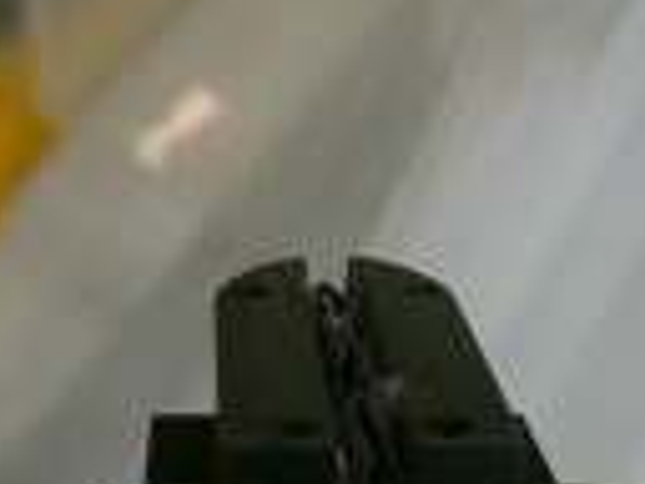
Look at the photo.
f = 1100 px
> depth of pixel (x=365, y=456)
(Unit: mm) Leave out the unit.
88
> How far into the scene is pixel (x=22, y=456), counting from the camera? (Unit: mm) Leave out the unit.
195
> Determine whether pixel (x=123, y=375) is positioned farther from the camera than pixel (x=309, y=390). (yes/no)
Yes.
> What's the camera's distance to pixel (x=178, y=123)? (Unit: mm) Leave out the unit.
237
> how far between pixel (x=178, y=123) and pixel (x=566, y=244)
(Unit: mm) Leave out the unit.
86
> What is the depth value of pixel (x=551, y=350)? (Unit: mm) Leave out the unit.
221
> Pixel (x=566, y=244) is how far from the camera? (Unit: mm) Leave out the unit.
235
